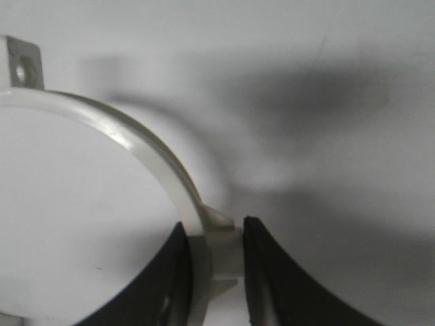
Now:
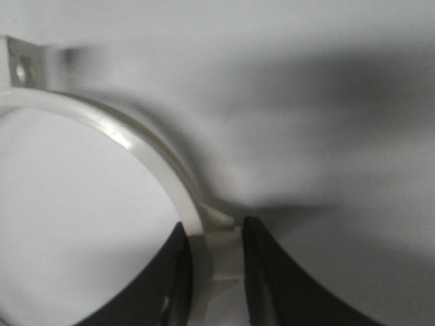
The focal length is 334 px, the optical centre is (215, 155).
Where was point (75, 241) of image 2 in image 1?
[20, 218]
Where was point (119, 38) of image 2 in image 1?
[66, 48]
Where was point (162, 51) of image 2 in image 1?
[103, 62]
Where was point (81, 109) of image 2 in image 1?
moved
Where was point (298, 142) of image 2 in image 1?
[210, 144]
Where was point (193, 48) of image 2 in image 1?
[129, 62]
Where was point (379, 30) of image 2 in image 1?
[274, 61]
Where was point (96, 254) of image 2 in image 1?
[38, 230]
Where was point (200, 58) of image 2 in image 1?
[135, 71]
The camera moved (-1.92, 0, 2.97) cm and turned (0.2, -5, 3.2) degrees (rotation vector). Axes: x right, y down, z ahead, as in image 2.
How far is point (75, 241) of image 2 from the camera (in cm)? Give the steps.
Same point in image 1: (20, 218)
Lens distortion: small
With the camera's turn undone = (20, 218) rotated by (-0.2, 5, -3.2) degrees = (61, 226)
Shift in y = 226 − 241 = -15 px
Pixels from centre = 226 − 155 = 71 px
Depth = (focal length × move down − pixels from centre × move ahead) / shift = (334 × 0 − 71 × 2.97) / (-15) = (0 − 210.87) / (-15) = -210.87 / (-15) = 14.1 cm
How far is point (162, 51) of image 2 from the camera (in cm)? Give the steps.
Same point in image 1: (103, 62)
Lens distortion: small
With the camera's turn undone = (103, 62) rotated by (-0.2, 5, -3.2) degrees = (130, 71)
Shift in x = 130 − 162 = -32 px
Pixels from centre = 130 − 215 = -85 px
Depth = (focal length × move right − pixels from centre × move ahead) / shift = (334 × (-1.92) − (-85) × 2.97) / (-32) = (-641.28 − (-252.45)) / (-32) = -388.83 / (-32) = 12.2 cm
